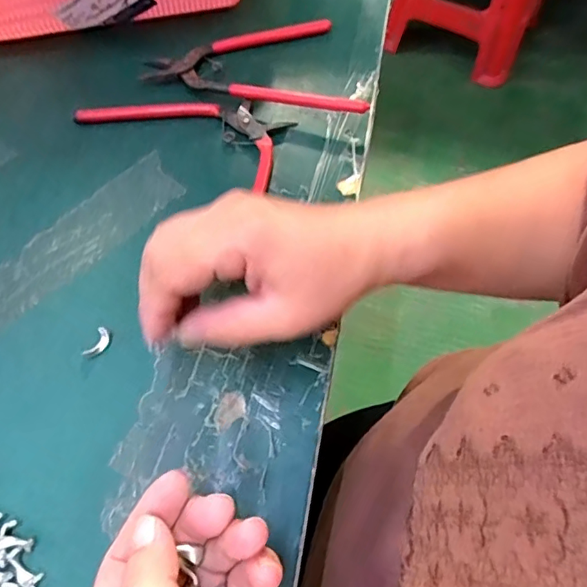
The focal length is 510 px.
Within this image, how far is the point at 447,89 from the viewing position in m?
1.602

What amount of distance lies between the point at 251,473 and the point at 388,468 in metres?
0.099

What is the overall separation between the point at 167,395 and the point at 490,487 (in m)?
0.166

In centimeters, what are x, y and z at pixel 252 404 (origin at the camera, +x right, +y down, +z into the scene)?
(-2.2, 5.9, 27.1)

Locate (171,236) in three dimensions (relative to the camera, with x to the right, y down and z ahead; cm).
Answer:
(-5.3, -2.5, 22.3)

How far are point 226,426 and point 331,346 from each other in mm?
74

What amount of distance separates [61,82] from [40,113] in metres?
0.033

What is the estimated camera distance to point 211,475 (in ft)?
0.829

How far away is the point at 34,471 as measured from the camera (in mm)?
256

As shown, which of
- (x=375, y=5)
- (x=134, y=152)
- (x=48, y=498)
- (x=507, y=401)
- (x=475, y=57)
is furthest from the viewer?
(x=475, y=57)

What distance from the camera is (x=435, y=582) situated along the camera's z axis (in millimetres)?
188

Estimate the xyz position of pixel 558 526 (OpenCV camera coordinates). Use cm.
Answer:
(8.2, 7.2, 15.8)

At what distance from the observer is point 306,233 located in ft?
0.723

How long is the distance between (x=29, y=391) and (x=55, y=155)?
0.169 m

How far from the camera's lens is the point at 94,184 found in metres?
0.341

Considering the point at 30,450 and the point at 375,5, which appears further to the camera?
the point at 375,5

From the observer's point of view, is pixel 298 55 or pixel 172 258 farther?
pixel 298 55

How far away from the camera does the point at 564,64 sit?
60.06 inches

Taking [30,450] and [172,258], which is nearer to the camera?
[172,258]

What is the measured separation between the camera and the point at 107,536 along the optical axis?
0.242 metres

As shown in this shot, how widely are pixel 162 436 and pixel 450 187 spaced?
0.199 m

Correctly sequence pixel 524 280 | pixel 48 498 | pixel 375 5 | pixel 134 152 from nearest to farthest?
pixel 48 498
pixel 524 280
pixel 134 152
pixel 375 5

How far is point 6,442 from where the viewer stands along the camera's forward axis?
261mm
